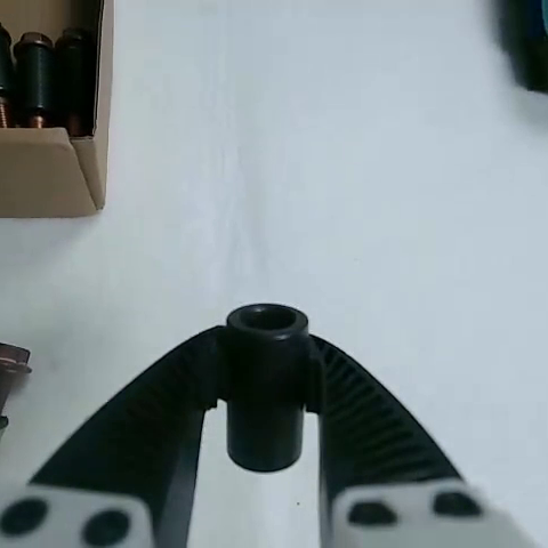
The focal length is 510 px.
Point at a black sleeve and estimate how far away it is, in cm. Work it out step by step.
Pixel: (267, 400)
Edges: (268, 304), (277, 471)
Size in pixels = √((277 − 268)² + (471 − 304)²) = 167 px
Real size ≈ 4.2 cm
Depth = focal length × real size / size in pixels = 510 × 4.2 / 167 = 12.8 cm
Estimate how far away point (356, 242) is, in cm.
26.6
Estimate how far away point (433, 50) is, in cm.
31.7
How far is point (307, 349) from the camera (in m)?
0.124
